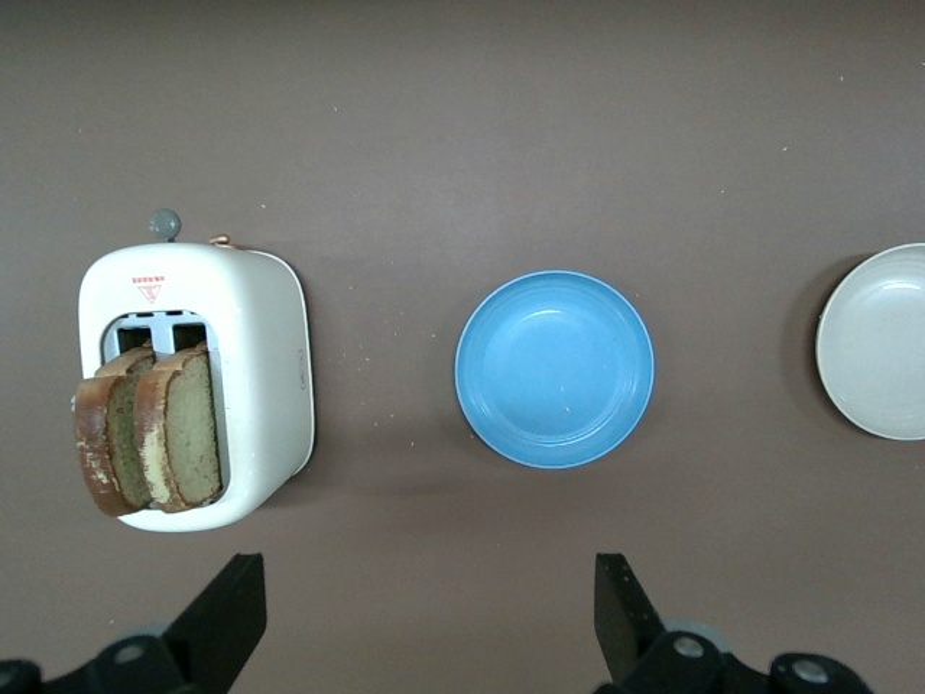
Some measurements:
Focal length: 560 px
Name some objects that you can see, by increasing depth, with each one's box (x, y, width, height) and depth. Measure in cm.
1. bread slice: [74, 344, 81, 172], 36.0 cm
2. bread slice: [134, 343, 87, 169], 37.2 cm
3. white toaster: [78, 243, 237, 289], 42.7 cm
4. white plate: [817, 243, 108, 198], 57.2 cm
5. blue plate: [455, 270, 200, 198], 57.5 cm

